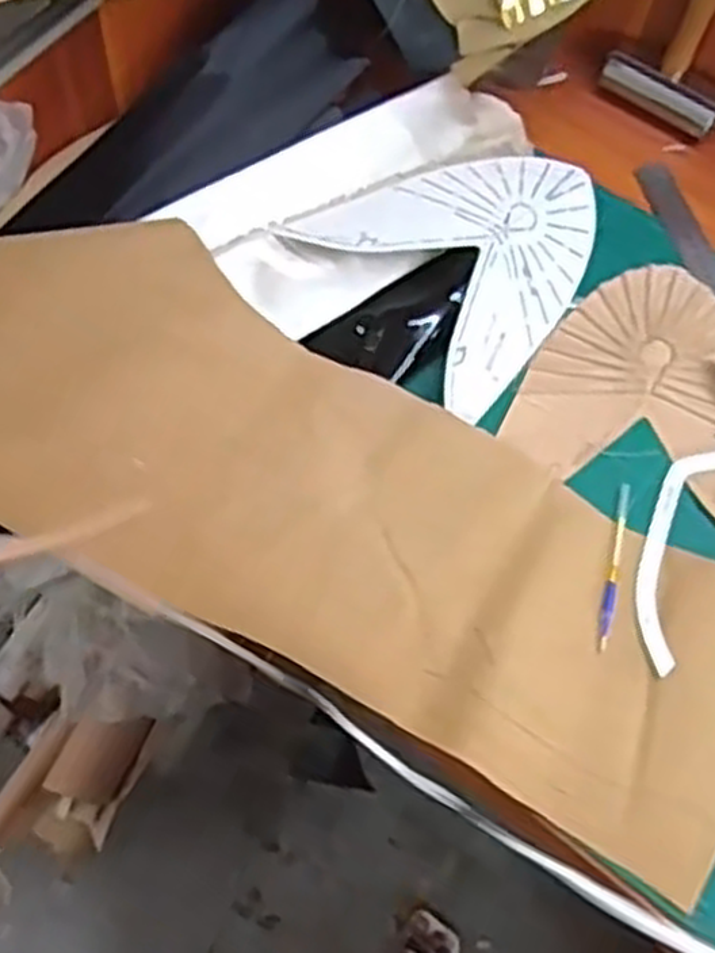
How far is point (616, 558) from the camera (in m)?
0.69
